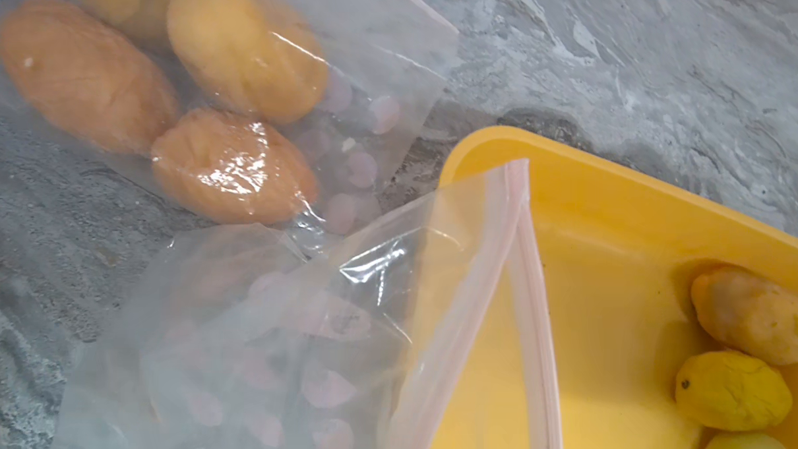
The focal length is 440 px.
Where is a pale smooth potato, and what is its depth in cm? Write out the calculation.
Position in the image: (80, 73)
Edge pixels: (45, 119), (119, 33)
Size in pixels = √((119 − 45)² + (119 − 33)²) = 113 px
Actual size ≈ 5.6 cm
Depth = focal length × actual size / size in pixels = 440 × 5.6 / 113 = 21.8 cm
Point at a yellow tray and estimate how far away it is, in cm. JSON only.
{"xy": [630, 235], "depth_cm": 36.3}
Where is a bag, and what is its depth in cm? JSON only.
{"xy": [204, 31], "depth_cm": 22.0}
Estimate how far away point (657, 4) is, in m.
0.436
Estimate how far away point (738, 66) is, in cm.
46.0
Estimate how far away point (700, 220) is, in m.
0.332
